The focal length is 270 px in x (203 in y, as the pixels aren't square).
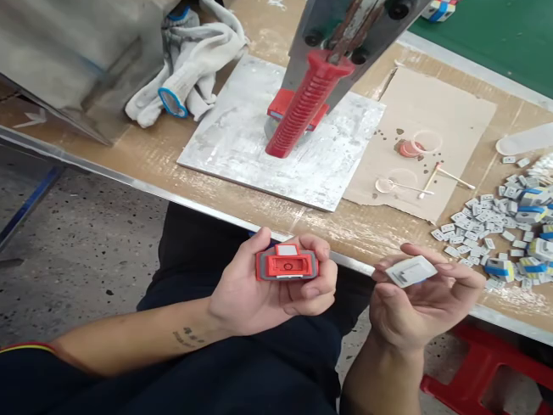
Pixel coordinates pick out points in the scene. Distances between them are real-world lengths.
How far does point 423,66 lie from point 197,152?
13.88 inches

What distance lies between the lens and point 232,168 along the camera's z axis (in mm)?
306

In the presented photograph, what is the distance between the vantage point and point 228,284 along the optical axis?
201mm

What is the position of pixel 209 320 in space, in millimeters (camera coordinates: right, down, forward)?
(-57, 125, 218)

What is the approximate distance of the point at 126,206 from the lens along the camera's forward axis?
0.995m

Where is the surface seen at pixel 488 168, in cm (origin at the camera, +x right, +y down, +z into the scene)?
(29.4, -7.1, 38.2)

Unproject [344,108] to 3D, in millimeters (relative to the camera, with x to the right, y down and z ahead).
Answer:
(83, -162, 334)

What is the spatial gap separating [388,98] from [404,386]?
44.2 centimetres

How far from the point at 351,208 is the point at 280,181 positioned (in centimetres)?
10.1

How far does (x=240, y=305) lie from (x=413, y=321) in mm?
146

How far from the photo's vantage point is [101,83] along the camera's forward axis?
0.735 feet

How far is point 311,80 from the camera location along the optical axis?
0.140 metres

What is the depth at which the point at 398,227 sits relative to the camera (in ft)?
1.149

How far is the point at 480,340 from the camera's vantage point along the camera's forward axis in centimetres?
108.4

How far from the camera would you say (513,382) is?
1.261 metres

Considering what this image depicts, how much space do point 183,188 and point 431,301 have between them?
29.5cm

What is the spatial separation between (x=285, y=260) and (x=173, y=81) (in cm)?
24.0

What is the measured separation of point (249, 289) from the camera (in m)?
0.201
